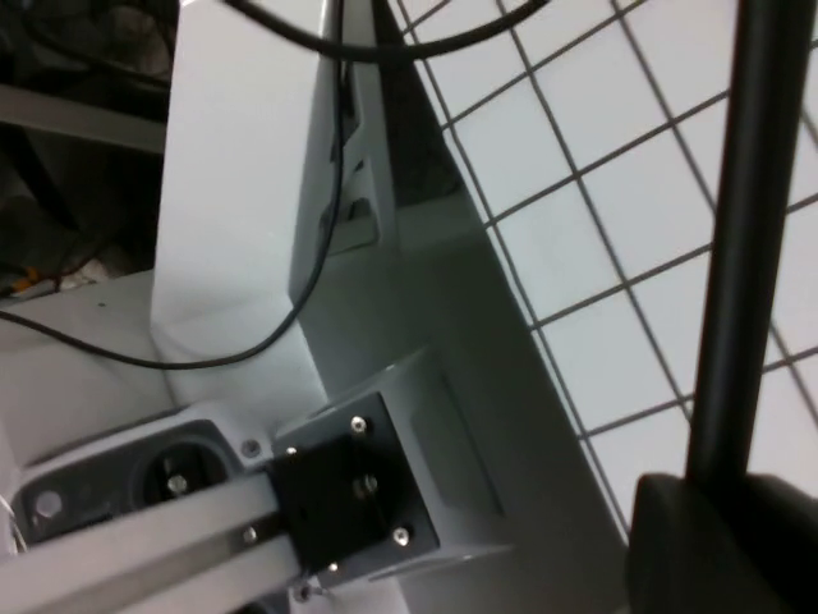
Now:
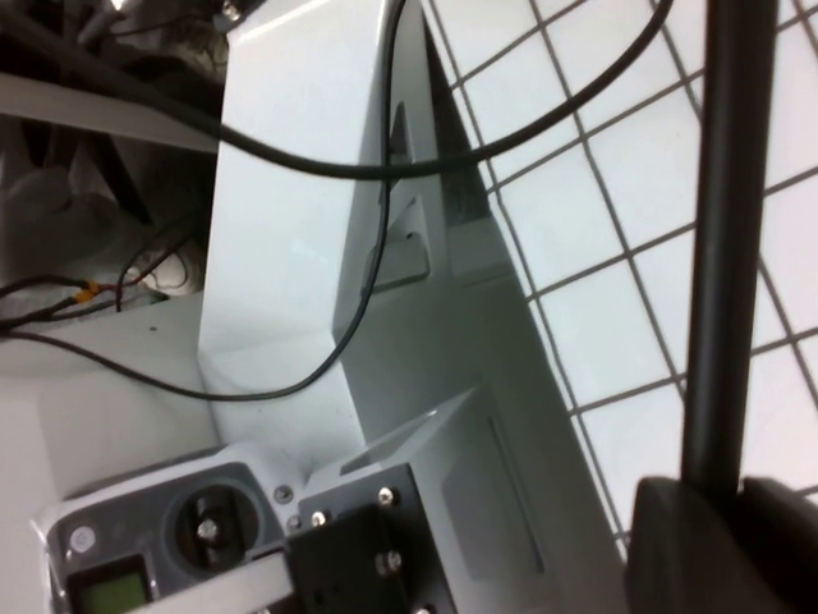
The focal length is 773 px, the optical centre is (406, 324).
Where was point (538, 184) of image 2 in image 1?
[491, 117]
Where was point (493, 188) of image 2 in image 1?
[448, 124]
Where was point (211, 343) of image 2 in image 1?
[164, 314]
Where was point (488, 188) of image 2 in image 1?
[442, 124]
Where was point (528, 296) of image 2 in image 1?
[485, 222]
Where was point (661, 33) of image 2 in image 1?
out of view
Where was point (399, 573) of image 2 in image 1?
[376, 497]
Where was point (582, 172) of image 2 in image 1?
[531, 103]
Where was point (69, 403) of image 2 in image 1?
[23, 377]
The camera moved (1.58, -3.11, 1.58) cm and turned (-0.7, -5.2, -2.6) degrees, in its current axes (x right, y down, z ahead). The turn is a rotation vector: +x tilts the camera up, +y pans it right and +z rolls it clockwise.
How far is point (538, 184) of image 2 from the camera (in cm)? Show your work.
Match in image 1: (491, 117)
Lens distortion: small
Without the rotation = (491, 117) rotated by (0.7, 5.2, 2.6) degrees = (573, 109)
Disparity in y = 109 - 184 = -75 px
Pixels from centre = 109 - 324 = -215 px
Depth = (focal length * move down - pixels from centre * move ahead) / disparity = (773 * (-3.11) - (-215) * 1.58) / (-75) = (-2404.03 - (-339.7)) / (-75) = -2064.33 / (-75) = 27.5 cm
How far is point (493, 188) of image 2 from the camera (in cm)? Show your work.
Match in image 1: (448, 124)
Lens distortion: small
Without the rotation = (448, 124) rotated by (0.7, 5.2, 2.6) degrees = (529, 116)
Disparity in y = 116 - 188 = -72 px
Pixels from centre = 116 - 324 = -208 px
Depth = (focal length * move down - pixels from centre * move ahead) / disparity = (773 * (-3.11) - (-208) * 1.58) / (-72) = (-2404.03 - (-328.64)) / (-72) = -2075.39 / (-72) = 28.8 cm
